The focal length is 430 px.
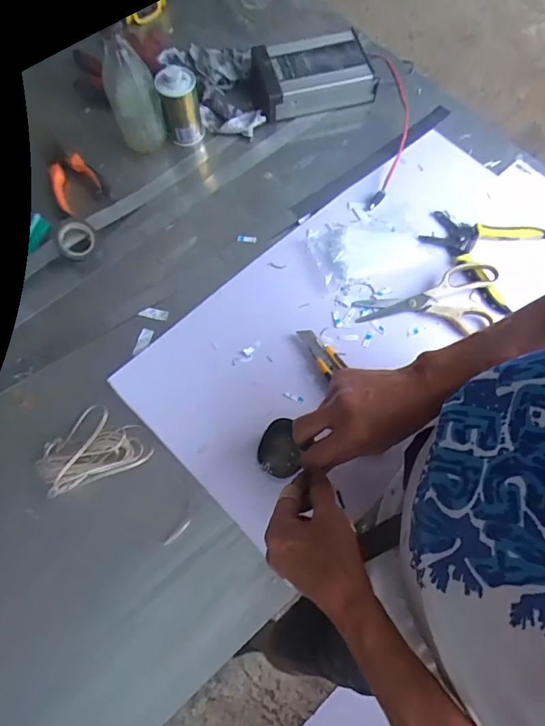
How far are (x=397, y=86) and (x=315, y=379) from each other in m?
0.537

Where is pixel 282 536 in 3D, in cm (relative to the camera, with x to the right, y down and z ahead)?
(0.8, 14.7, 36.8)

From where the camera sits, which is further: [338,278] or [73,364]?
[338,278]

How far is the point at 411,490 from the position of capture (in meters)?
0.354

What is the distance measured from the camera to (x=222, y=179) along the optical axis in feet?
2.484

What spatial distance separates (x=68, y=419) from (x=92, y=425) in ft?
0.094

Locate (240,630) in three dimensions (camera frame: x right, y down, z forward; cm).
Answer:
(-3.4, 27.8, 44.9)

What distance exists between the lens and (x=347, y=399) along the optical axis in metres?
0.371

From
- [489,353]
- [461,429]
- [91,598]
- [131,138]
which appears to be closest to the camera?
[461,429]

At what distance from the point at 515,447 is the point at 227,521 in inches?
12.44

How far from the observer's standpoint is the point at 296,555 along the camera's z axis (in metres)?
0.354

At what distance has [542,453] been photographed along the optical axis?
267 mm

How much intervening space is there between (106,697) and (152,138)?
72.9cm

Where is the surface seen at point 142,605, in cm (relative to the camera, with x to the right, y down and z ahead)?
(-14.1, 26.3, 46.9)

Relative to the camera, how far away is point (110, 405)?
1.725 ft

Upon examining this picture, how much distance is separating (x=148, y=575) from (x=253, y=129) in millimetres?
658

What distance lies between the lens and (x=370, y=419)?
14.65 inches

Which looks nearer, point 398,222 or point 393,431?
point 393,431

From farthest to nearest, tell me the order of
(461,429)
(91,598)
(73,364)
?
(73,364), (91,598), (461,429)

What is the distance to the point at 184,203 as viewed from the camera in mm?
744

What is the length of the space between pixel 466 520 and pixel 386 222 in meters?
0.457

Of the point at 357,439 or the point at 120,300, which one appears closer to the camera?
the point at 357,439

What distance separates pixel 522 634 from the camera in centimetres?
24.2
